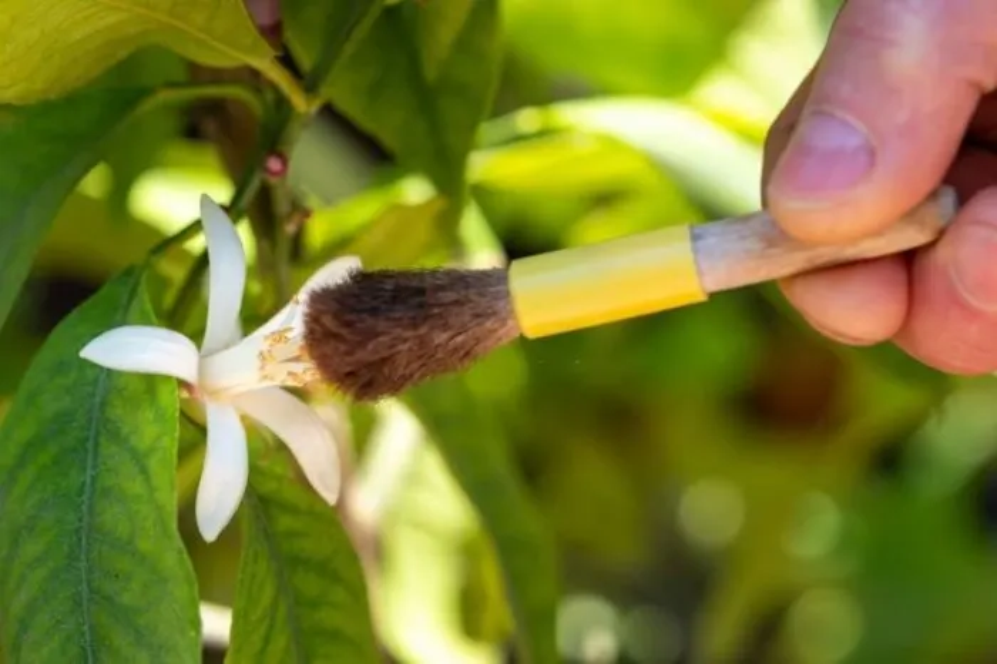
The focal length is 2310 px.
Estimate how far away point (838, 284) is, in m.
0.35
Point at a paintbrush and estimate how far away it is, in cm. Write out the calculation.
Location: (561, 295)
Opposite edges: (305, 346), (954, 210)
Apparent span = sqrt((954 - 305)^2 + (346 - 210)^2) = 663 px
True span ≈ 9.4 cm
Distance = focal length * true span / apparent span = 2310 * 9.4 / 663 = 32.8 cm
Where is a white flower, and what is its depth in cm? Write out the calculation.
Location: (237, 376)
Opposite edges: (202, 197), (234, 513)
Apparent span = sqrt((234 - 202)^2 + (513 - 197)^2) = 318 px
True span ≈ 4.5 cm
Distance = focal length * true span / apparent span = 2310 * 4.5 / 318 = 32.7 cm
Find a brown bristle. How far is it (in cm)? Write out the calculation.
Location: (405, 327)
Opposite edges: (308, 346), (510, 304)
Apparent span = sqrt((510 - 308)^2 + (346 - 304)^2) = 206 px
True span ≈ 2.9 cm
Distance = focal length * true span / apparent span = 2310 * 2.9 / 206 = 32.5 cm
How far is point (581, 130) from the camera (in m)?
0.47
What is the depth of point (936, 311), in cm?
36.0
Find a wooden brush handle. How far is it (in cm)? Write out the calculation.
Location: (789, 255)
Opposite edges: (698, 261), (954, 213)
Apparent span = sqrt((954 - 698)^2 + (261 - 213)^2) = 260 px
True span ≈ 3.7 cm
Distance = focal length * true span / apparent span = 2310 * 3.7 / 260 = 32.9 cm
